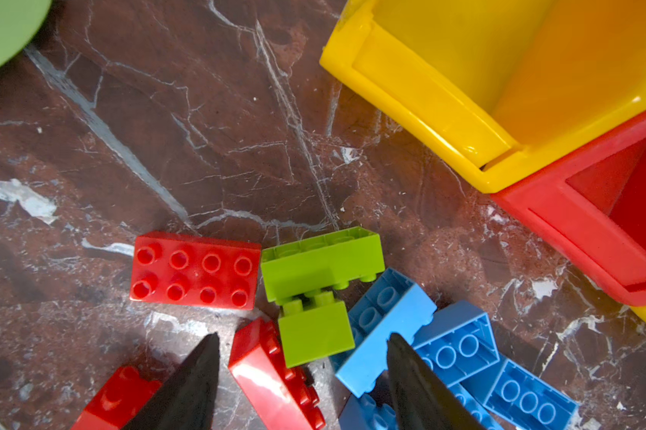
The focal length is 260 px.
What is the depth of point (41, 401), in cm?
14.6
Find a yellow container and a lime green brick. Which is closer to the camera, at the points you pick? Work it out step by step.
Yellow container: pixel (508, 65), depth ≈ 17.3 cm
Lime green brick: pixel (314, 263), depth ≈ 13.2 cm
Depths: 13.2 < 17.3
Closer to the camera: lime green brick
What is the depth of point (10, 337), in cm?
14.2
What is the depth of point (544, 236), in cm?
15.4
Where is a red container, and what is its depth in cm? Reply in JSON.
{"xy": [604, 222], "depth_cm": 13.9}
